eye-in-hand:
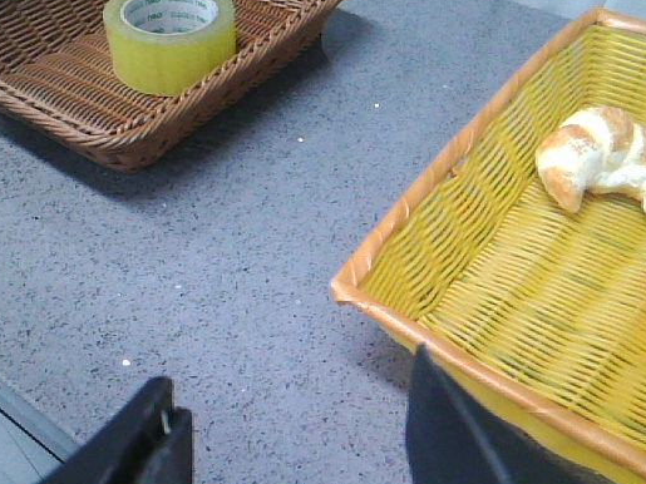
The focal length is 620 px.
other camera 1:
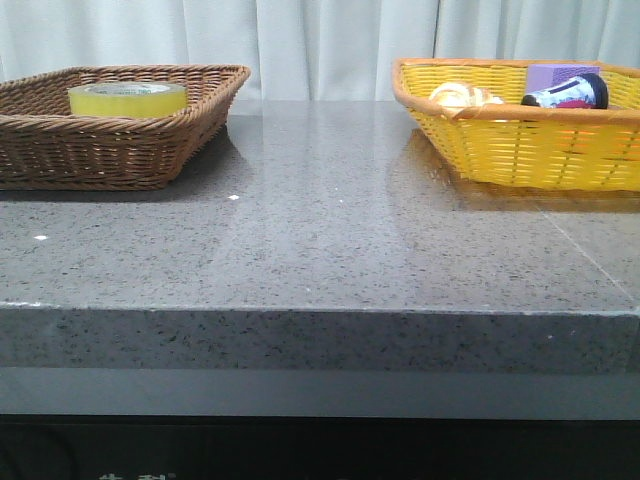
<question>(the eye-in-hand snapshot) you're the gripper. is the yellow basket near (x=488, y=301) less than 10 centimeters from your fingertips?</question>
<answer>nope</answer>
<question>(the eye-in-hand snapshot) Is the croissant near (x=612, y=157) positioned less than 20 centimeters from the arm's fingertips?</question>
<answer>nope</answer>
